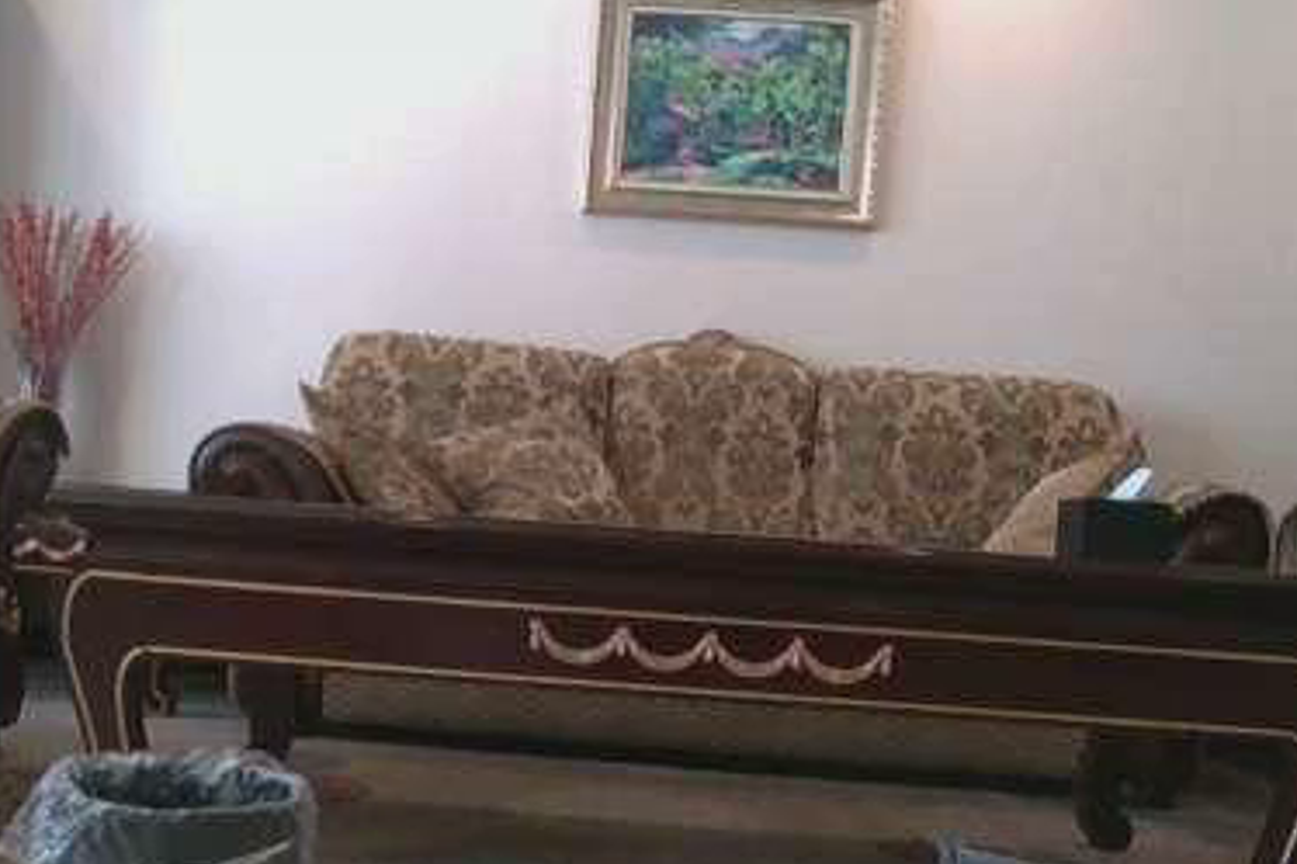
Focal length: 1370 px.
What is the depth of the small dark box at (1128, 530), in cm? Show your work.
Actual size ≈ 15.2 cm
Opposite edges: (1060, 527), (1178, 533)
Size in pixels = √((1178 - 1060)² + (533 - 527)²) = 118 px
Distance = focal length · actual size / size in pixels = 1370 · 15.2 / 118 = 176.5 cm
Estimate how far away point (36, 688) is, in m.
3.182
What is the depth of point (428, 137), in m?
3.768
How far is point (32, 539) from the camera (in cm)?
259.2
